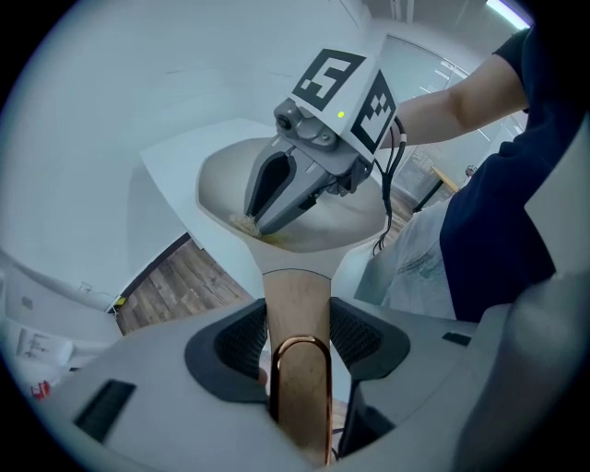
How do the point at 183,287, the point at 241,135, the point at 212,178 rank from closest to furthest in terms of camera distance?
the point at 212,178 → the point at 241,135 → the point at 183,287

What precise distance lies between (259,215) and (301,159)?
0.224ft

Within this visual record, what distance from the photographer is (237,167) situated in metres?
0.252

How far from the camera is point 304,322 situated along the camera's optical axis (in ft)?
0.255

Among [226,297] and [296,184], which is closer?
[296,184]

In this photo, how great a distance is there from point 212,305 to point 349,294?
0.903 meters

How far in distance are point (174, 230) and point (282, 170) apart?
1.091 m

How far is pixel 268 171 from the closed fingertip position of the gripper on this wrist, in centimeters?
13.4

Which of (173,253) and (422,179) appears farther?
(422,179)

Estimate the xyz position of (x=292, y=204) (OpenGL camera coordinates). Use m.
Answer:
(-0.004, 0.028, -0.124)

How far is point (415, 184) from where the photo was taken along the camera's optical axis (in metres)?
1.623

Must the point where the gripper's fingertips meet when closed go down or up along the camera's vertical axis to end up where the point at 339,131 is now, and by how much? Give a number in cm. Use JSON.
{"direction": "up", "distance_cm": 12.0}

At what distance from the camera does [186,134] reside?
1.568 ft

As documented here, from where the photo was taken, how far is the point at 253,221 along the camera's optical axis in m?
0.142

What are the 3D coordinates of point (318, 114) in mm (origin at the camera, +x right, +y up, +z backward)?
(15, 85, -80)

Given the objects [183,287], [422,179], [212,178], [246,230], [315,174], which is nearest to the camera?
[315,174]

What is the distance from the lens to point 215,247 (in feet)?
0.698

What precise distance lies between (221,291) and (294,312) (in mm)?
940

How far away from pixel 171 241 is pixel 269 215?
3.712ft

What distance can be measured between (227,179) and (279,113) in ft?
0.587

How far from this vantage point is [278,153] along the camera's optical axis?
13.1 cm

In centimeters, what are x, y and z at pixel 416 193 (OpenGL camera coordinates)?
(179.7, 63.6, -168.0)

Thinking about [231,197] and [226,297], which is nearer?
[231,197]

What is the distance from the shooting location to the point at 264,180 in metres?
0.145

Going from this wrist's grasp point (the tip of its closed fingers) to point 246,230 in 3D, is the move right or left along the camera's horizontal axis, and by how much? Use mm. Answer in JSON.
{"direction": "left", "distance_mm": 61}

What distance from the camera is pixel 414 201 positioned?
69.65 inches

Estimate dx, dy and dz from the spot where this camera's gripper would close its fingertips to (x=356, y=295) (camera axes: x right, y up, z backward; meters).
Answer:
(0.091, -0.048, -0.102)
